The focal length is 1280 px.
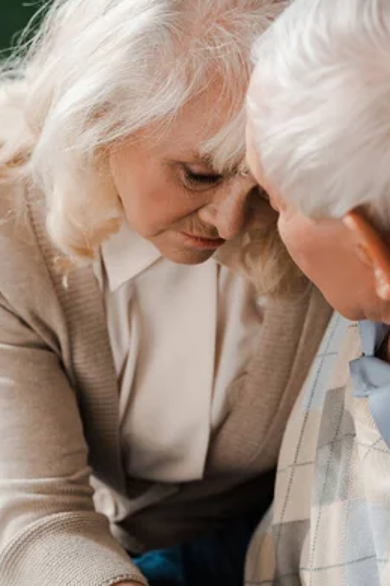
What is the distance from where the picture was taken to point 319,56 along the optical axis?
1036 mm

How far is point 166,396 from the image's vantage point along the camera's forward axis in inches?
63.6

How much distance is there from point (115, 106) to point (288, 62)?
0.29 metres

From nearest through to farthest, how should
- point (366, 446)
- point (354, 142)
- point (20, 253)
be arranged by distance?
1. point (354, 142)
2. point (366, 446)
3. point (20, 253)

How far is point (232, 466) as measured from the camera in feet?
5.52

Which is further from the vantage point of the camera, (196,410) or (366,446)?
(196,410)

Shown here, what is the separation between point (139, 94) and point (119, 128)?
5cm

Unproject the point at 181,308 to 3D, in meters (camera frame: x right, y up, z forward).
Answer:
(-0.02, -0.02, 1.58)

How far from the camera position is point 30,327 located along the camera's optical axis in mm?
1551

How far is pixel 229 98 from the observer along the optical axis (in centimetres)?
127

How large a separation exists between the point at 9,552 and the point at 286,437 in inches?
13.9

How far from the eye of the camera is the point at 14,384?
5.03 ft

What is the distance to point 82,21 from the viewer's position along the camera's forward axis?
1371mm

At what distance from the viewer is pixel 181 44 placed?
1278 millimetres

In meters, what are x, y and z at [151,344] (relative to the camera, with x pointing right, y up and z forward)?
(-0.05, -0.06, 1.60)

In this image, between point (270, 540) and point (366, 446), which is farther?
point (270, 540)

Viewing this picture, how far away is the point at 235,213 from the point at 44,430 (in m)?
0.38

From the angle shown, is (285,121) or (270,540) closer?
(285,121)

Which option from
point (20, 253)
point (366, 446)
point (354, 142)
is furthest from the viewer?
point (20, 253)

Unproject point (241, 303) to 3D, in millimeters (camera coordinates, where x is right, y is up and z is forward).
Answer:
(58, -13, 1582)

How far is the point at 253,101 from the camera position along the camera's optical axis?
3.62 ft

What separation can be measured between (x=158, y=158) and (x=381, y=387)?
328 millimetres
